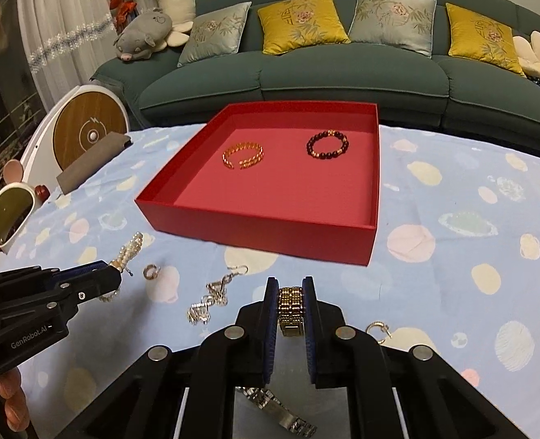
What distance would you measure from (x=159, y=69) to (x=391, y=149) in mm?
1410

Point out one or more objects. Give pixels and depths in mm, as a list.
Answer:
- gold watch (291,309): 114 mm

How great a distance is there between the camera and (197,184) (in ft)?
1.07

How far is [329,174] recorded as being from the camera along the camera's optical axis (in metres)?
0.29

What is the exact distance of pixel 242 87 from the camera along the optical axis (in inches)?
35.24

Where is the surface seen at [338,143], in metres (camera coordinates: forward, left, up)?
(0.338, -0.097, 0.108)

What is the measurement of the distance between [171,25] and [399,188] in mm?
1643

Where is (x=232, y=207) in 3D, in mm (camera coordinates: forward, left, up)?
(285, 43, 14)

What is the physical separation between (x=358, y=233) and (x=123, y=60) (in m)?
1.50

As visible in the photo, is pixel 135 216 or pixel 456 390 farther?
pixel 135 216

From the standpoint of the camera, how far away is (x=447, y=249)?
19.1cm

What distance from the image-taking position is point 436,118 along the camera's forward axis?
743mm

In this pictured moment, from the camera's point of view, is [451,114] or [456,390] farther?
[451,114]

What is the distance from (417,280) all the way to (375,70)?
2.657ft

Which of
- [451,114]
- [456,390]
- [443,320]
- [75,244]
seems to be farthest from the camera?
[451,114]

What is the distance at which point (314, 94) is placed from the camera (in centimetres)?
81.5

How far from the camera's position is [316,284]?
20.0 cm

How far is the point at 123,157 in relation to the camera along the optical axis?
0.46 metres
